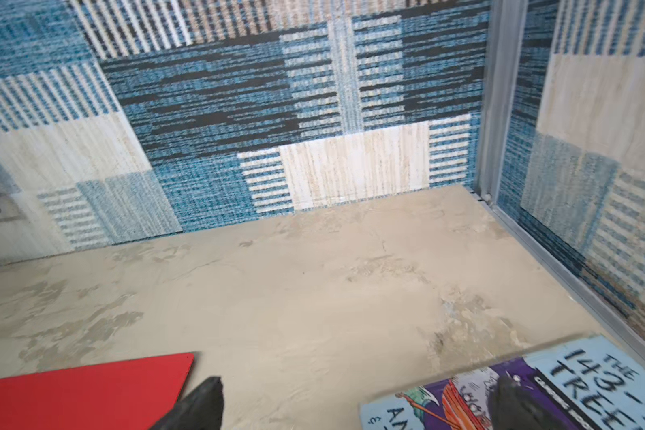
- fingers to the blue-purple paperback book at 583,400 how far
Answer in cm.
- About 17.6 centimetres.
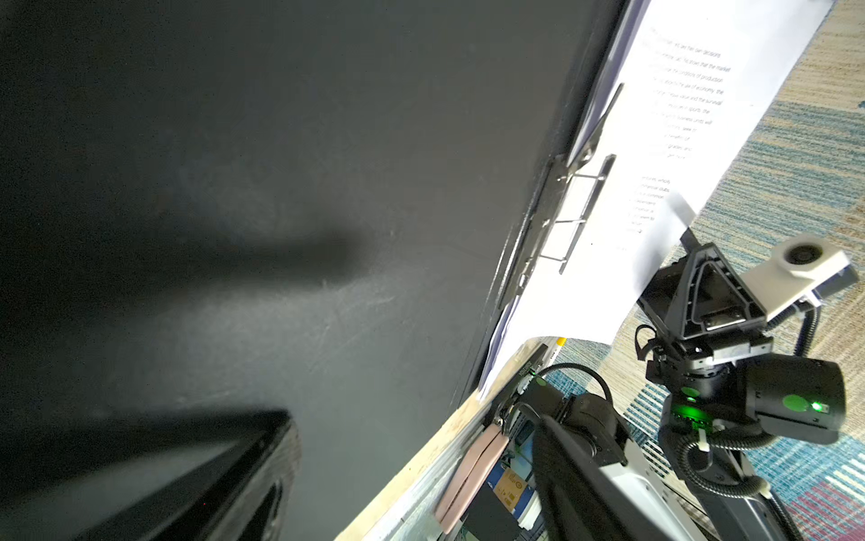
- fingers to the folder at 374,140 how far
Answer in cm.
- About 8.1 centimetres.
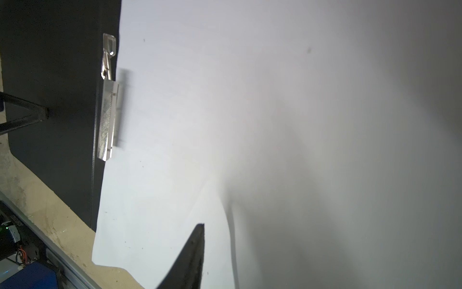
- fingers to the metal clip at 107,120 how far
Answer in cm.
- About 14.2 centimetres.
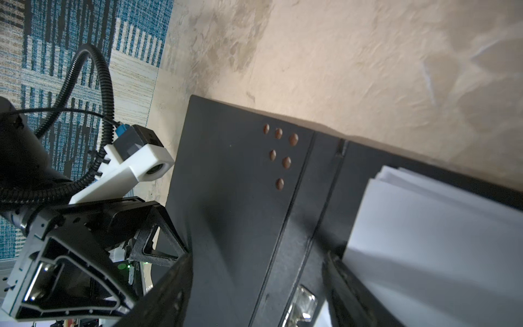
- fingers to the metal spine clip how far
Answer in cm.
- About 4.0 centimetres.
